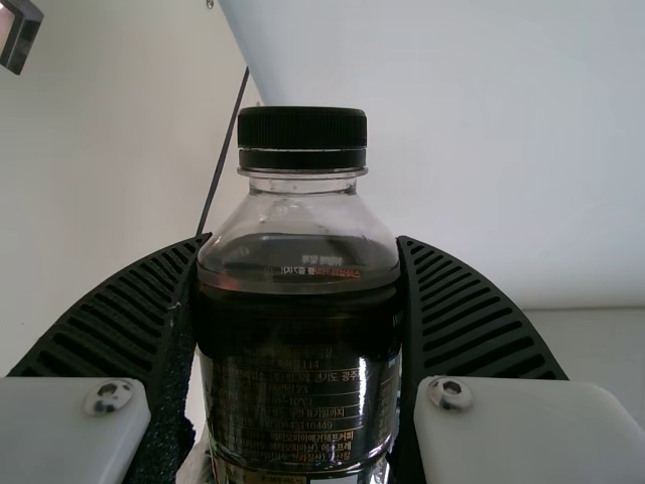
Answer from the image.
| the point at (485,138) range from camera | 650 mm. |
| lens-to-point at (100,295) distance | 95 mm. |
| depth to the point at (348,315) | 94 mm. |
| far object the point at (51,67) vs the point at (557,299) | The point at (557,299). |
